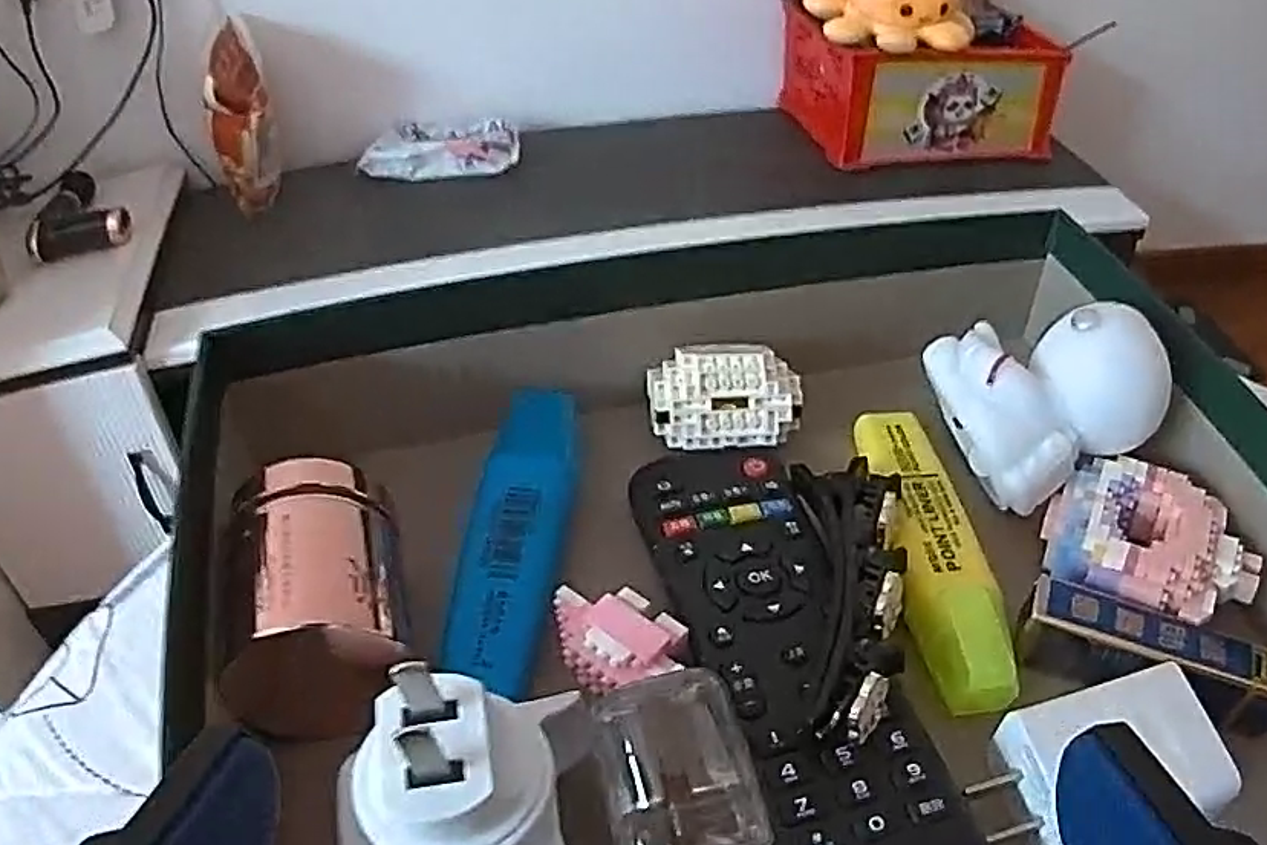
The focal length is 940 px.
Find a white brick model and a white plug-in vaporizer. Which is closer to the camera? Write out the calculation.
White brick model: pixel (729, 392), depth: about 26.6 cm
White plug-in vaporizer: pixel (453, 833), depth: about 14.9 cm
Comparison: 14.9 < 26.6
Closer: white plug-in vaporizer
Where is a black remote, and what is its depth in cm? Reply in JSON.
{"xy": [804, 674], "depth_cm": 21.0}
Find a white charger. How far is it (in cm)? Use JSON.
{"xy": [1174, 723], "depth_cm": 19.0}
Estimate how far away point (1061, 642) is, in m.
0.215
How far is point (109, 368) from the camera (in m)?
0.803
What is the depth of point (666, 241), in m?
0.961
